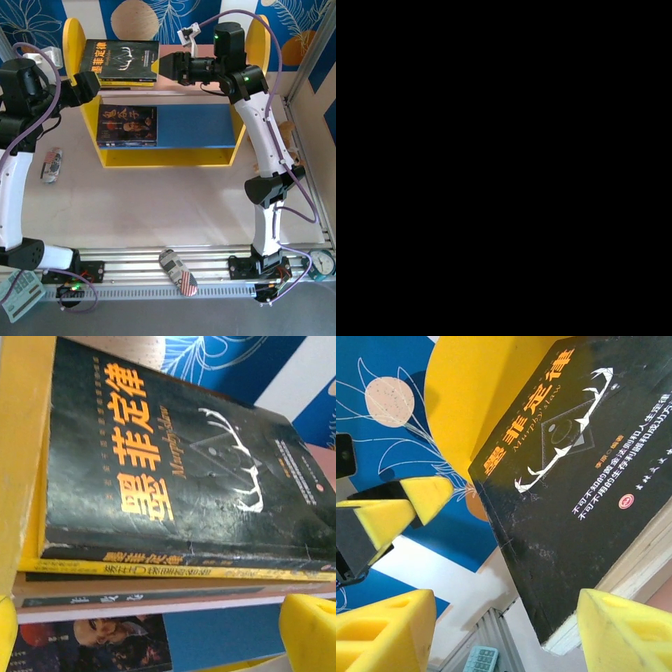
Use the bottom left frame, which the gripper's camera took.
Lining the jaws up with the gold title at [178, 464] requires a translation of 2cm right and 1cm up.
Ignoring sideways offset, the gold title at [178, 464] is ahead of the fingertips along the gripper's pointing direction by 10cm.
